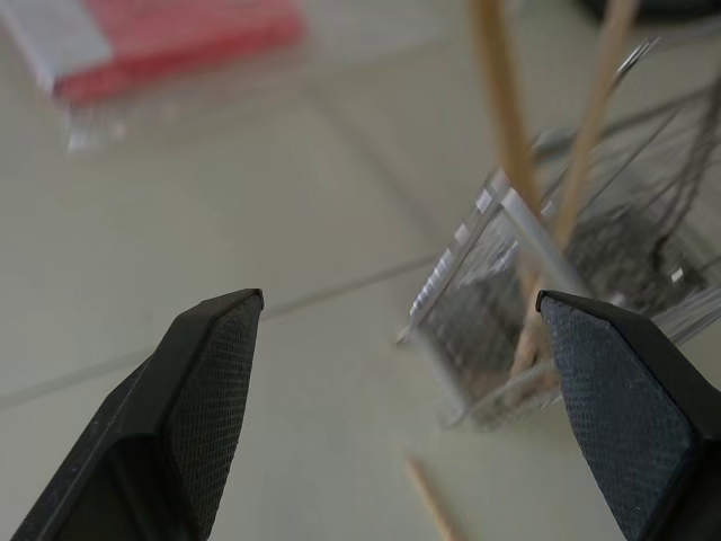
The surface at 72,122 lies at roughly 33.0 cm from the camera.
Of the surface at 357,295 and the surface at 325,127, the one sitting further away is the surface at 325,127.
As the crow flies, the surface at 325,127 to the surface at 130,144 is 14.8 cm.
